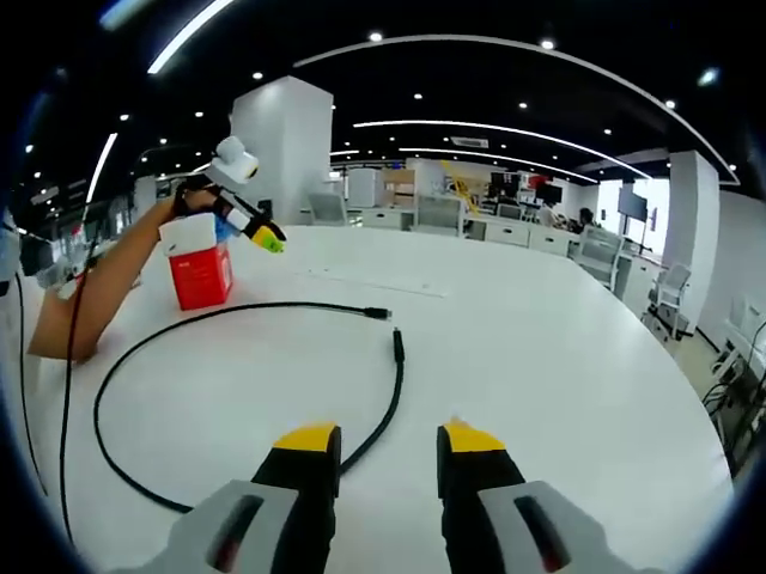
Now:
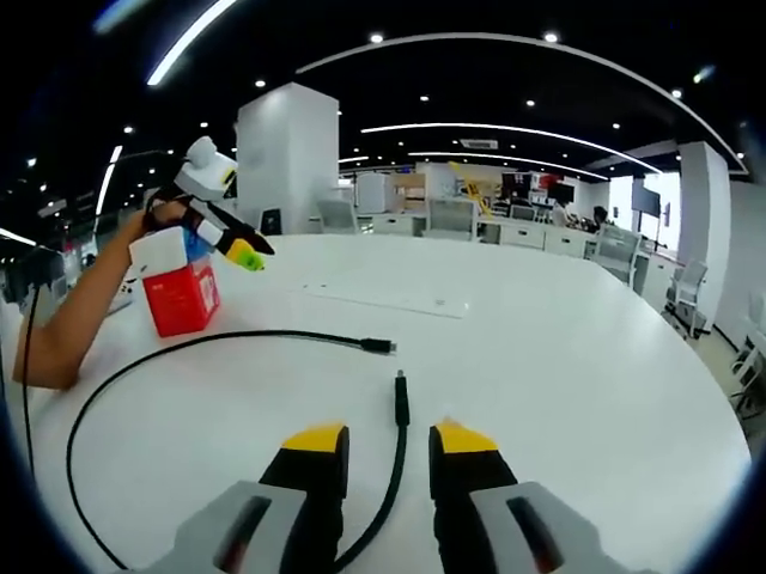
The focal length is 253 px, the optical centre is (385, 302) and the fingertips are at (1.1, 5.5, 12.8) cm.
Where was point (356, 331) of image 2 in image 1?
[358, 304]
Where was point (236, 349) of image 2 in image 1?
[253, 319]
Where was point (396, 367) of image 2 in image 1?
[393, 327]
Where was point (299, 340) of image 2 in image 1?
[311, 309]
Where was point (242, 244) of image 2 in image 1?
[265, 230]
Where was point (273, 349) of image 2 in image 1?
[286, 319]
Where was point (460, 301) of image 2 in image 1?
[447, 287]
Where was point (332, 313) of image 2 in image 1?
[336, 291]
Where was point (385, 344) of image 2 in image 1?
[383, 312]
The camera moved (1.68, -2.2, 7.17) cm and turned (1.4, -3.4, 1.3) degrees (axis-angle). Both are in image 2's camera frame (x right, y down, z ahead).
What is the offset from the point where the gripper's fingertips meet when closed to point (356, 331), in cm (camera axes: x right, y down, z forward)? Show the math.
Match in image 1: (358, 304)
Lens distortion: too large to triangulate
Depth by eye ~ 28.5 cm
Right of the camera = (x - centre x) * depth / focal length = (356 - 385) * 28.5 / 253 = -3.3 cm
Down from the camera = (y - centre y) * depth / focal length = (331 - 302) * 28.5 / 253 = 3.3 cm
Offset = (right, down, depth) - fingertips = (-3.3, 3.3, 28.5) - (1.1, 5.5, 12.8) = (-4.4, -2.2, 15.7) cm
Between the fingers? no
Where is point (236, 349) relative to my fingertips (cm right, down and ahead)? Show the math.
Match in image 1: (253, 319)
Lens distortion: too large to triangulate
Depth by eye ~ 24.6 cm
Right of the camera ~ -16.8 cm
Down from the camera ~ 5.3 cm
Offset = (right, down, depth) - fingertips = (-16.8, 5.3, 24.6) - (1.1, 5.5, 12.8) = (-17.9, -0.2, 11.8) cm
Between the fingers? no
